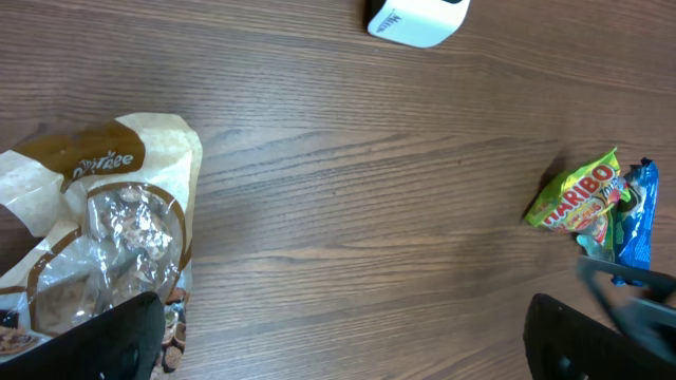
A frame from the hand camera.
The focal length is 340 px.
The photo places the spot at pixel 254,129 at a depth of 0.326 m.
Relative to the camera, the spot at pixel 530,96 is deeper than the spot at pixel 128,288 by 0.217 m.
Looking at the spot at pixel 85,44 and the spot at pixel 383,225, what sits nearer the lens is the spot at pixel 85,44.
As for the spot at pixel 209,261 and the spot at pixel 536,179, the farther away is the spot at pixel 536,179.
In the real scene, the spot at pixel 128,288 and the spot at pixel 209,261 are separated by 0.077 m, point to point.
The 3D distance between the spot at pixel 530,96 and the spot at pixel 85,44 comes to 0.506 m.
